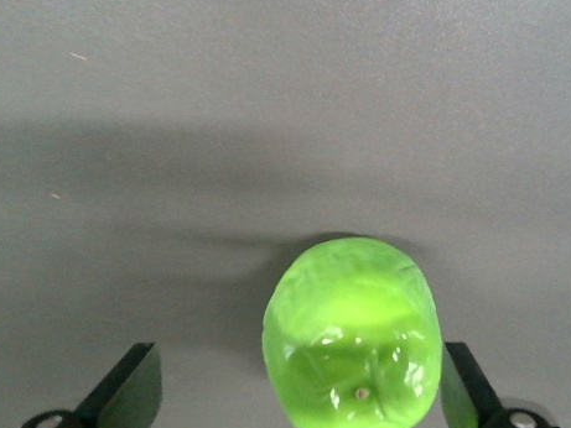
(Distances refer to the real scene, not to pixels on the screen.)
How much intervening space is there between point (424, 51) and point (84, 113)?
14.4 cm

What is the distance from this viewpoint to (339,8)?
189 millimetres

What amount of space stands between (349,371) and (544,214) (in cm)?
12.6

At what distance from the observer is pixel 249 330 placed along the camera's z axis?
9.16 inches

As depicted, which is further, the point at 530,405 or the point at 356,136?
the point at 530,405

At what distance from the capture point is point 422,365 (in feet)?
0.515

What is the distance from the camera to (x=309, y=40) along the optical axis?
193 mm

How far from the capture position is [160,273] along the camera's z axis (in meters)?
0.225

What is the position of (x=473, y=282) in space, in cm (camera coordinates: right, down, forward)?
(9.0, 3.3, 22.4)

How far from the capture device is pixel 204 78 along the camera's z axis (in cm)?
19.8

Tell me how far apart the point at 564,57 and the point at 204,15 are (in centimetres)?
15.2

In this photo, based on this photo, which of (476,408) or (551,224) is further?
(551,224)

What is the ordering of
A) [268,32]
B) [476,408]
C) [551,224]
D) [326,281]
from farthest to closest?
[551,224] → [268,32] → [326,281] → [476,408]

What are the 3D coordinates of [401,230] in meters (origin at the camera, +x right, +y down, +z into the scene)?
(0.053, 0.008, 0.216)

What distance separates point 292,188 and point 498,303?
115mm

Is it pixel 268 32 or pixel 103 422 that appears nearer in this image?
pixel 103 422

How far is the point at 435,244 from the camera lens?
218mm

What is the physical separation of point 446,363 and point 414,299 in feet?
0.103

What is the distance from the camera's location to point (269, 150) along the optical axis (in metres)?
0.207

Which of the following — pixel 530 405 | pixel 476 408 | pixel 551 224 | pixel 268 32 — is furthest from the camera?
pixel 530 405

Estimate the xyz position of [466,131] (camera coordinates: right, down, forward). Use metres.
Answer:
(0.079, -0.036, 0.203)

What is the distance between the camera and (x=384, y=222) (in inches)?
8.48

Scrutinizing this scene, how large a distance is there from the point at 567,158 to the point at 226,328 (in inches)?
6.93
